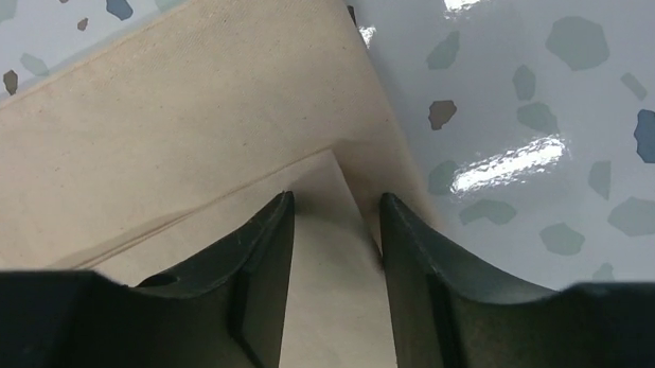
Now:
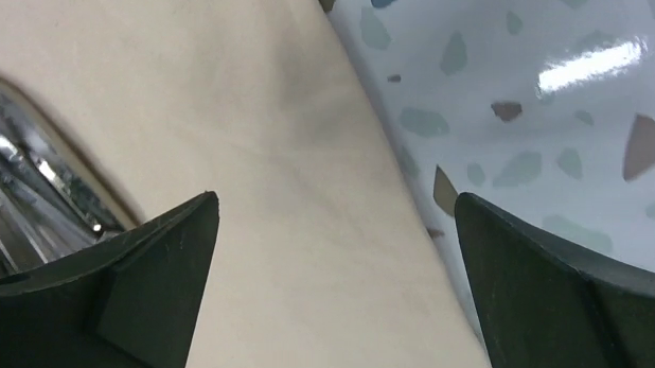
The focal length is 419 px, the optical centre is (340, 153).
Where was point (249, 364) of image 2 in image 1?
out of view
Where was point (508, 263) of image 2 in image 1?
on the gripper
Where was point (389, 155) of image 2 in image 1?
out of view
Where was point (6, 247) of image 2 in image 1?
out of view
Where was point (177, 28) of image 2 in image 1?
hidden
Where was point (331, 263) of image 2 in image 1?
out of view
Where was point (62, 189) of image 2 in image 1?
out of view
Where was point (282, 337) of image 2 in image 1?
out of view
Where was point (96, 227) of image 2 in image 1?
out of view
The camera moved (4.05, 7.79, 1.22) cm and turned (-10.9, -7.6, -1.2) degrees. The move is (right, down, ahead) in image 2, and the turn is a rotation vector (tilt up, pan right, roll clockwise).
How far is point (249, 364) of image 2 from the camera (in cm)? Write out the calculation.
In image 1: out of view, so can't triangulate
Estimated depth ≈ 28.5 cm
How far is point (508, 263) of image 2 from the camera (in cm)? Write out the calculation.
In image 1: it moves with the camera, so can't triangulate
Estimated depth ≈ 10.3 cm
